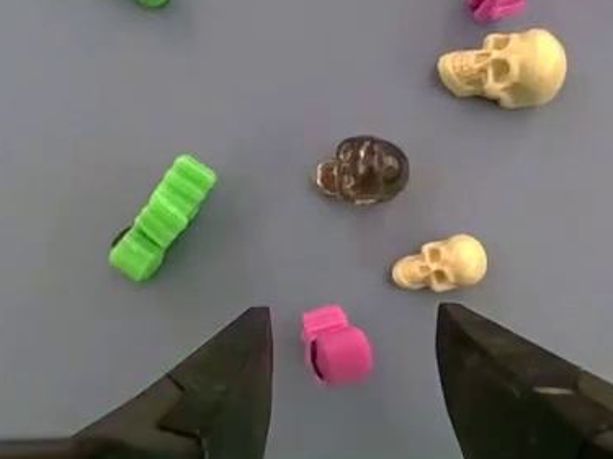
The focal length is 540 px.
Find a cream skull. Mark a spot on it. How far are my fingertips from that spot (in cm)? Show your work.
Where the fingertips would meet: pixel (352, 337), depth ≈ 10.9 cm
Cream skull: pixel (512, 71), depth ≈ 14.4 cm
Forward = object depth − fingertip depth = 14.4 − 10.9 = 3.5 cm
Right of the fingertips ≈ 4.7 cm
Down from the fingertips ≈ -6.6 cm
Straight-line distance = √(forward² + right² + down²) = √(3.5² + 4.7² + (-6.6)²) = 8.8 cm
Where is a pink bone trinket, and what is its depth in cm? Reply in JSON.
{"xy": [339, 353], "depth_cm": 11.4}
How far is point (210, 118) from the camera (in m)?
0.150
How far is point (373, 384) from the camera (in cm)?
14.5
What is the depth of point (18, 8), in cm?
14.8
